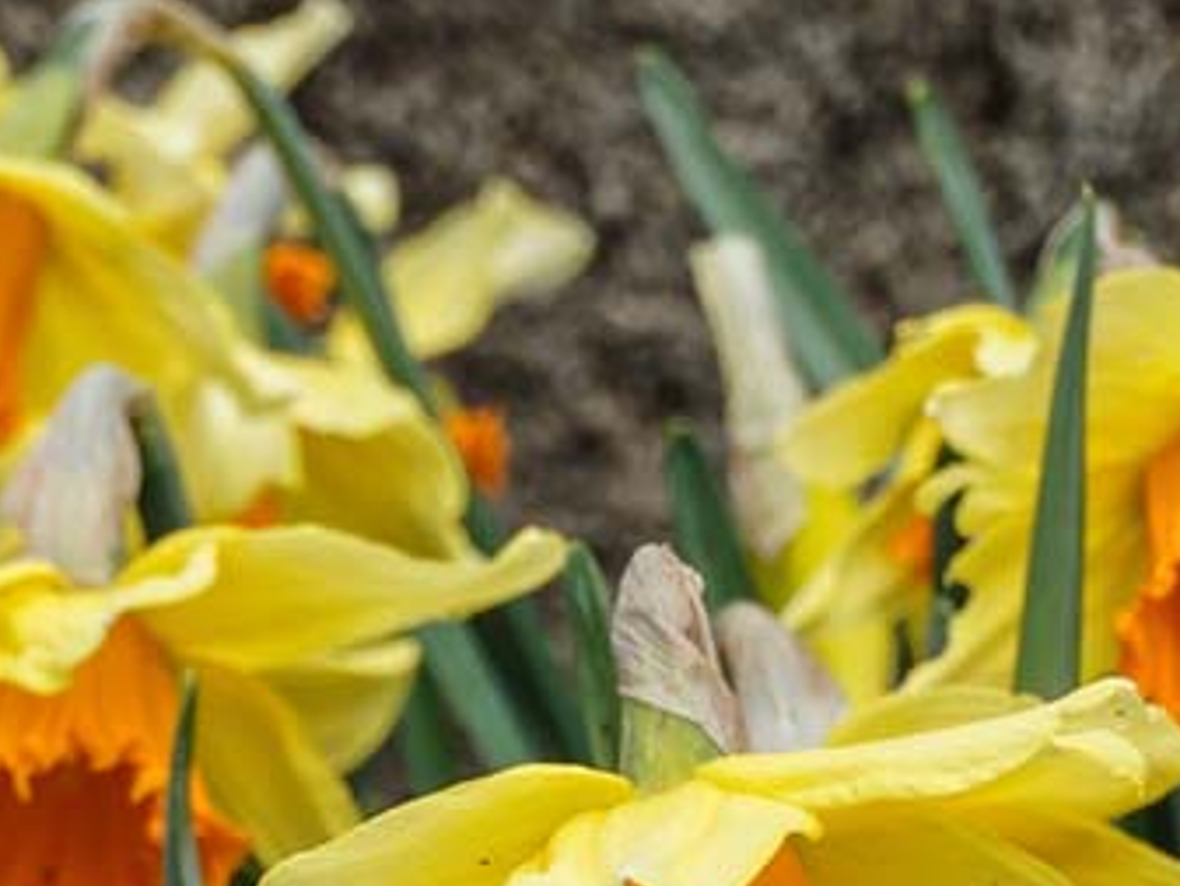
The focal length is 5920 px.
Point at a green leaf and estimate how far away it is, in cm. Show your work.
Position in the image: (1062, 499)
Endpoints: (1045, 695), (1090, 197)
Size in the image = √((1090 - 1045)² + (695 - 197)²) = 500 px
Actual size ≈ 4.9 cm
Depth = focal length × actual size / size in the image = 5920 × 4.9 / 500 = 58.0 cm
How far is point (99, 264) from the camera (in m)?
0.745
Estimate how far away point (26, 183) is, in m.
0.731
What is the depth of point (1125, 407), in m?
0.610
